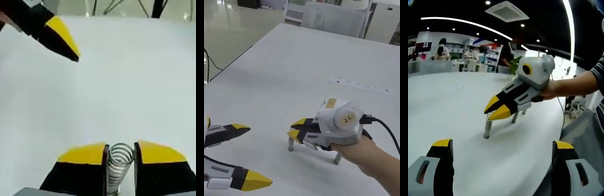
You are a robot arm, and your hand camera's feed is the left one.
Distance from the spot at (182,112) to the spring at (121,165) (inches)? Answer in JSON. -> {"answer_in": 6.3}
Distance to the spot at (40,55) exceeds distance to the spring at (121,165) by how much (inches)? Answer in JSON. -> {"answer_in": 8.0}
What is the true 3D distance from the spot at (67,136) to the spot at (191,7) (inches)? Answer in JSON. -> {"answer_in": 136.3}
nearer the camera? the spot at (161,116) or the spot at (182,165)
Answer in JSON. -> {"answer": "spot at (182,165)"}
